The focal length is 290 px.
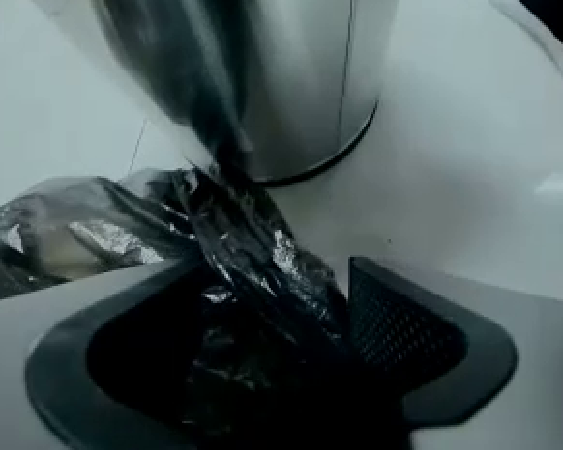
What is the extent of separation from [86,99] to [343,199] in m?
0.366

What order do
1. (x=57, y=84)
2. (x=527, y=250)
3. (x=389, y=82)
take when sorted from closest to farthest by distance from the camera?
1. (x=527, y=250)
2. (x=389, y=82)
3. (x=57, y=84)

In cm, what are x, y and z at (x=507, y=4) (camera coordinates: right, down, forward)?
(33.3, -27.8, 27.1)

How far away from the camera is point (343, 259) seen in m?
0.279

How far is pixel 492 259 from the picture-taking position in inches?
10.14

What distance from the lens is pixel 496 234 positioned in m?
0.260

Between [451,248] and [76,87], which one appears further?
[76,87]

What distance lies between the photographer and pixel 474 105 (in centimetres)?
27.8

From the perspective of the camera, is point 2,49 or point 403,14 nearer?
point 403,14

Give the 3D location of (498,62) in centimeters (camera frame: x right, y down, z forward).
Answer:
(28.0, -18.1, 27.9)

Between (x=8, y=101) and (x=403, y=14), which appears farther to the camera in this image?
(x=8, y=101)

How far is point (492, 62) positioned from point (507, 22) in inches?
3.77

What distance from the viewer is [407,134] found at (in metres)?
0.285

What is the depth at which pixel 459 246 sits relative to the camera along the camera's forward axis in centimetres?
26.5

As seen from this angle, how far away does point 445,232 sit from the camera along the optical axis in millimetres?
269

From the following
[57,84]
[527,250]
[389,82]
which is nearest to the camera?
[527,250]

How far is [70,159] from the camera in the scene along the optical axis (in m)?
0.318

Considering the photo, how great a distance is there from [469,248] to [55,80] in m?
0.596

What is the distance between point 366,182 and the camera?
0.937 feet

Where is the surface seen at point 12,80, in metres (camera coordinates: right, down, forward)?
(-0.498, -0.221, 0.368)

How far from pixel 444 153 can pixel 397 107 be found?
7.1 centimetres

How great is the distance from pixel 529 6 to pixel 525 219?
0.948 feet

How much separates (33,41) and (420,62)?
26.97 inches
